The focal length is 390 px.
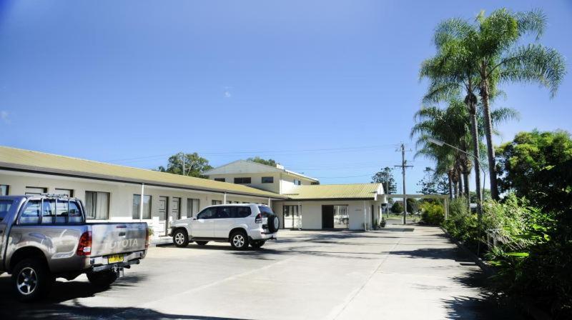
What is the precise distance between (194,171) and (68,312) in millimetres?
65085

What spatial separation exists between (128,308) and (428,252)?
13.4 meters

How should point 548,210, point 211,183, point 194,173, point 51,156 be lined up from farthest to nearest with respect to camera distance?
point 194,173 > point 211,183 > point 51,156 > point 548,210

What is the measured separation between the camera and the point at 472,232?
16.5 meters

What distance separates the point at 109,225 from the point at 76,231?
664 millimetres

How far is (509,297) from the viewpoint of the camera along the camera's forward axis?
6.70 metres

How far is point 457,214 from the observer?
80.0 ft

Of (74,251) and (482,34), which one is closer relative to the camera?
(74,251)

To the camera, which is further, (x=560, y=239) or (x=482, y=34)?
(x=482, y=34)

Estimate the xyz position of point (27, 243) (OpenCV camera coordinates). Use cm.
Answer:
(-455, 148, 694)

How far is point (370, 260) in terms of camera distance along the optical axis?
14.0 m

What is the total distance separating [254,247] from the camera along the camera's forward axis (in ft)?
57.5

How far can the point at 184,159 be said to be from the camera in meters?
67.9

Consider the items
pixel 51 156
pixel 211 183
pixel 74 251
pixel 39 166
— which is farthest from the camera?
pixel 211 183

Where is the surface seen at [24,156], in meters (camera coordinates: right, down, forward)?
(-10.05, -0.15, 15.16)

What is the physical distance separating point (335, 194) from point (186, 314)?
95.1 feet

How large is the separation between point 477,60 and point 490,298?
556 inches

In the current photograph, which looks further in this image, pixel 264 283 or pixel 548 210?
pixel 264 283

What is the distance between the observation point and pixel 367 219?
34594 mm

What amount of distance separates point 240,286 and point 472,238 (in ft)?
37.3

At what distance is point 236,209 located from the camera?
16844 mm

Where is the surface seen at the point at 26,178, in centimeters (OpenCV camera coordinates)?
(-941, 66, 1429)

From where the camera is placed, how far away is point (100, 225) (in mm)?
7242
